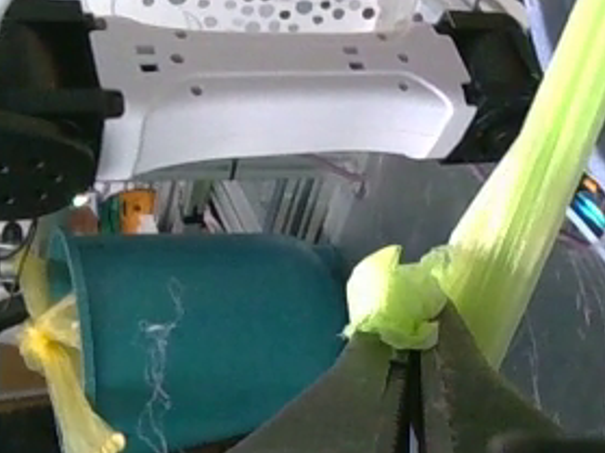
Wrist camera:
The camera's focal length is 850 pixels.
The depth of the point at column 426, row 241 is 770 mm.
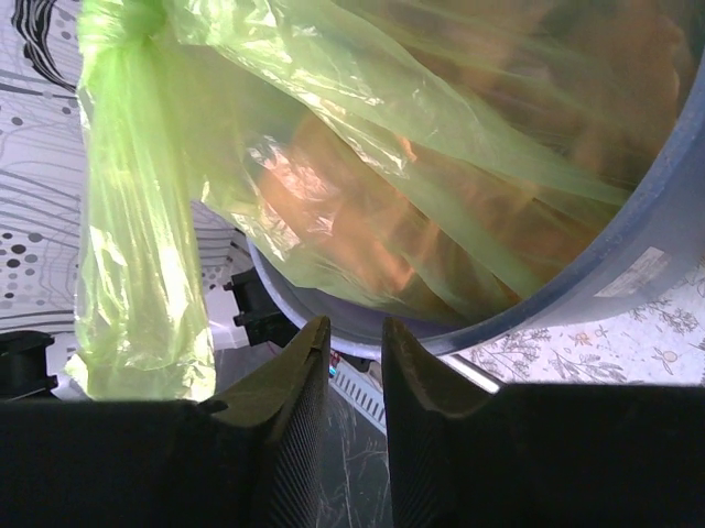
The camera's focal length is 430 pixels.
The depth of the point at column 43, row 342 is 435 mm.
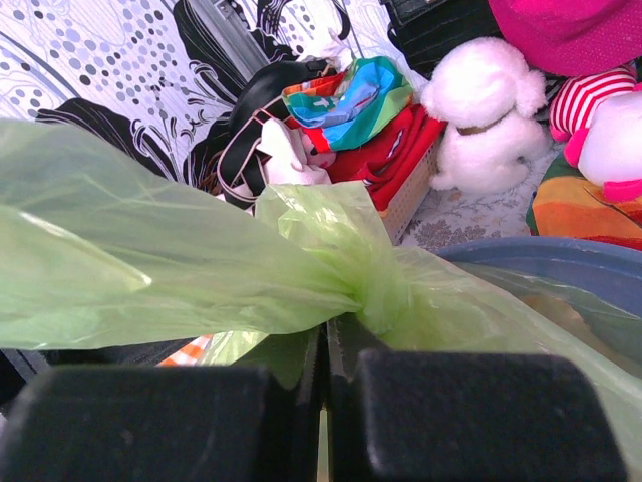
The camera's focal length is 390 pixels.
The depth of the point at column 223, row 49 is 759 mm.
